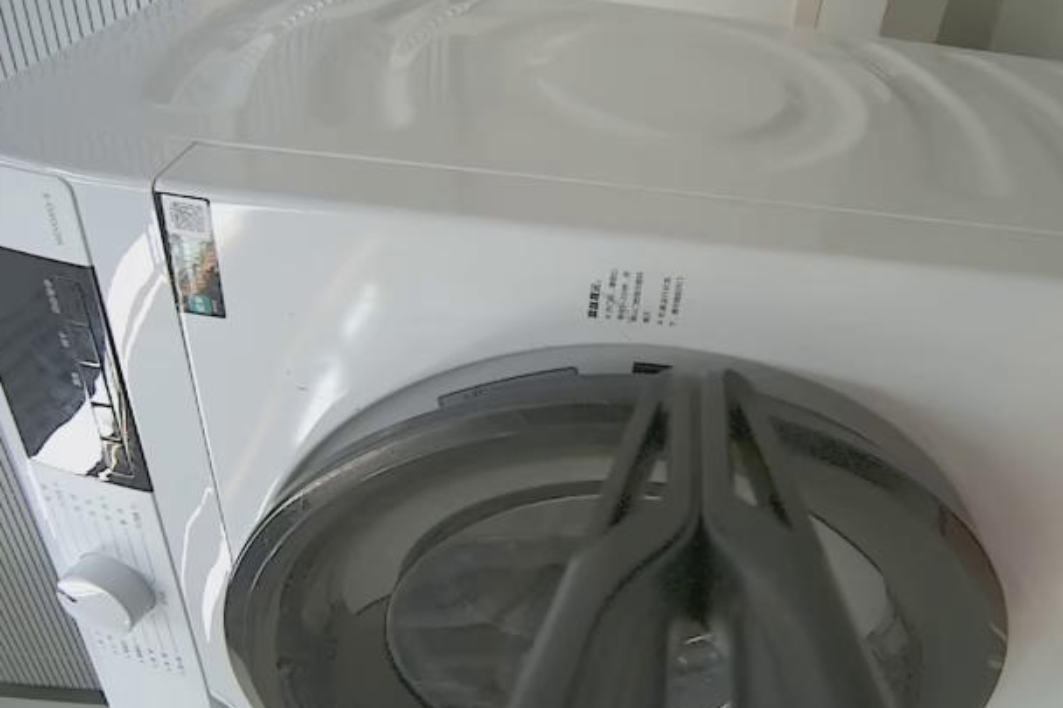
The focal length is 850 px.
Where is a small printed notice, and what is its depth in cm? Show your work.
Position in the image: (630, 298)
Endpoints: (588, 292), (682, 302)
Size in pixels = √((682 − 588)² + (302 − 292)²) = 95 px
Physical size ≈ 4.7 cm
Depth = focal length × physical size / size in pixels = 850 × 4.7 / 95 = 42.1 cm
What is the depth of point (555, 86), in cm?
55.4
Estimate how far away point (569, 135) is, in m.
0.490
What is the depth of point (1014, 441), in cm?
47.1
